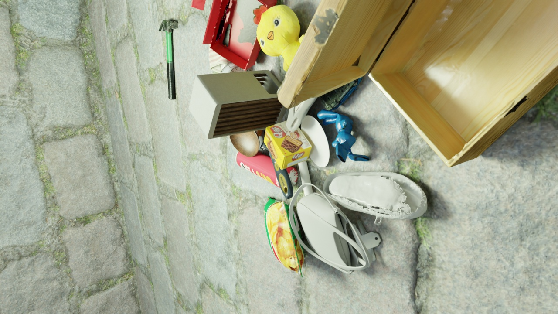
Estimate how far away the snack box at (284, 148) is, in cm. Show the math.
Opposite edges: (279, 122), (295, 164)
Actual size across the view ~ 11.7 cm
Apparent size = sqrt((295 - 279)**2 + (164 - 122)**2) = 45 px
Focal length ~ 400 px
Depth = focal length * actual size / apparent size = 400 * 11.7 / 45 = 104.0 cm
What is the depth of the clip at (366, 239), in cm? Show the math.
Opposite edges: (357, 220), (376, 259)
Actual size across the view ~ 10.0 cm
Apparent size = sqrt((376 - 357)**2 + (259 - 220)**2) = 43 px
Depth = focal length * actual size / apparent size = 400 * 10.0 / 43 = 93.0 cm
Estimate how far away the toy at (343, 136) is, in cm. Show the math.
Opposite edges: (318, 112), (369, 160)
Actual size across the view ~ 15.6 cm
Apparent size = sqrt((369 - 318)**2 + (160 - 112)**2) = 70 px
Depth = focal length * actual size / apparent size = 400 * 15.6 / 70 = 89.1 cm
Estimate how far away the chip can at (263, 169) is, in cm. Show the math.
Opposite edges: (236, 155), (297, 181)
Actual size across the view ~ 19.4 cm
Apparent size = sqrt((297 - 236)**2 + (181 - 155)**2) = 66 px
Depth = focal length * actual size / apparent size = 400 * 19.4 / 66 = 117.6 cm
